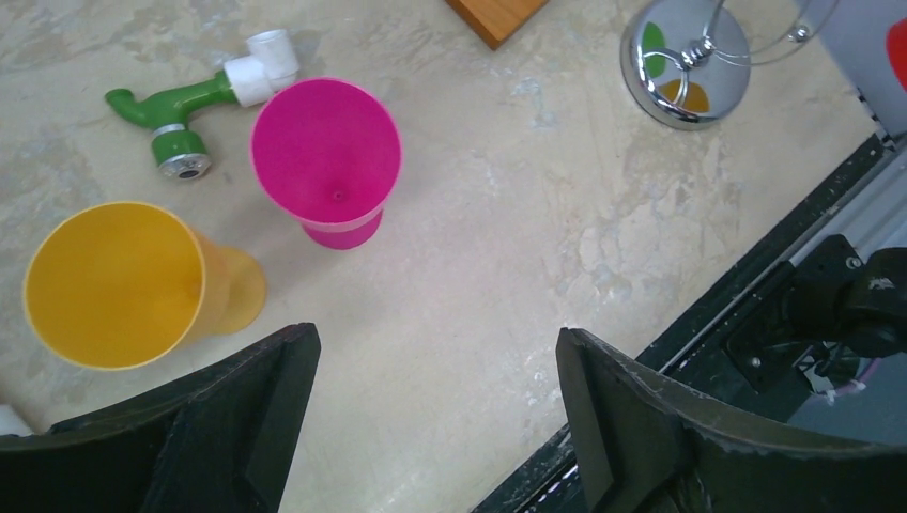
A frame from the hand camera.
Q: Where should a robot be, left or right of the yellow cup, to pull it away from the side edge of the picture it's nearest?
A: right
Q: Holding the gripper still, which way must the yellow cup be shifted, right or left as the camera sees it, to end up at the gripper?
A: right
